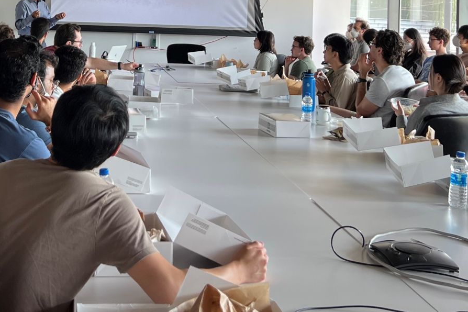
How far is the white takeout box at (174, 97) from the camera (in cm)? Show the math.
Edges: (160, 95), (193, 96)
Physical span ~ 22.5 cm
Apparent span = sqrt((193 - 160)**2 + (96 - 95)**2) = 33 px
Focal length ~ 670 px
Depth = focal length * physical span / apparent span = 670 * 22.5 / 33 = 456.8 cm
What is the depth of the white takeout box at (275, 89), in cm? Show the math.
Edges: (258, 91), (287, 87)
Physical span ~ 21.8 cm
Apparent span = sqrt((287 - 258)**2 + (91 - 87)**2) = 29 px
Depth = focal length * physical span / apparent span = 670 * 21.8 / 29 = 503.7 cm
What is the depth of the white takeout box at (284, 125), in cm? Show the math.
Edges: (258, 124), (311, 126)
Physical span ~ 27.4 cm
Apparent span = sqrt((311 - 258)**2 + (126 - 124)**2) = 53 px
Depth = focal length * physical span / apparent span = 670 * 27.4 / 53 = 346.4 cm
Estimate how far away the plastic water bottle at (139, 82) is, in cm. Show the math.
Edges: (140, 64), (138, 96)
Physical span ~ 22.3 cm
Apparent span = sqrt((140 - 138)**2 + (96 - 64)**2) = 32 px
Depth = focal length * physical span / apparent span = 670 * 22.3 / 32 = 466.9 cm
